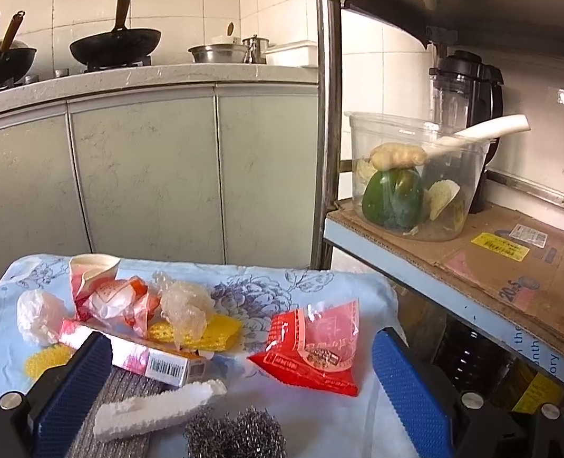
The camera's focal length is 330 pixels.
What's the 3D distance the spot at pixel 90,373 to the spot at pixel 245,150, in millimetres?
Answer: 907 millimetres
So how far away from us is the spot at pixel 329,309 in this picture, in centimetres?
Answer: 28.4 centimetres
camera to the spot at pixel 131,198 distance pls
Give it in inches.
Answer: 31.1 inches
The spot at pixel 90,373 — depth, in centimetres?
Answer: 8.0 centimetres
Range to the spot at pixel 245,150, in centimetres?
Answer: 94.2 centimetres
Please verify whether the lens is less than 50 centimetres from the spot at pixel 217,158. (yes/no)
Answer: no
